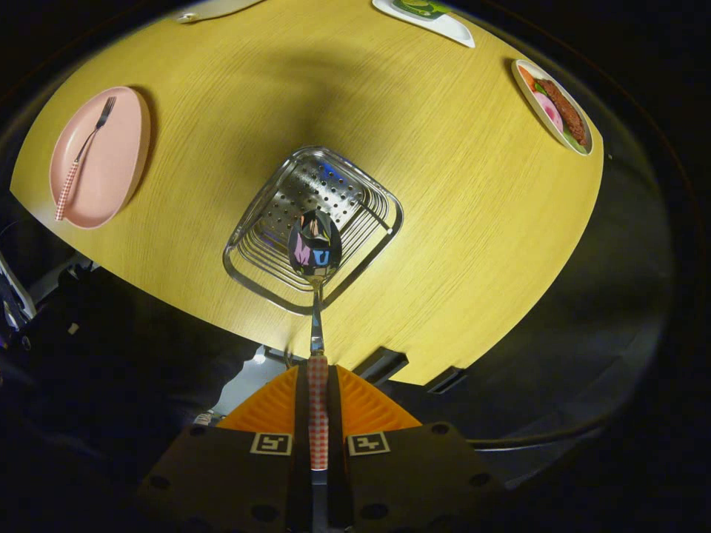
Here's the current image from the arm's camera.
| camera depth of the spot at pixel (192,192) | 19 cm |
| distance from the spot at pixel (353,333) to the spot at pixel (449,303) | 13 cm |
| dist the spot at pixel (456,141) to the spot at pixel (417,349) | 31 cm |
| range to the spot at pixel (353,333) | 30 cm |
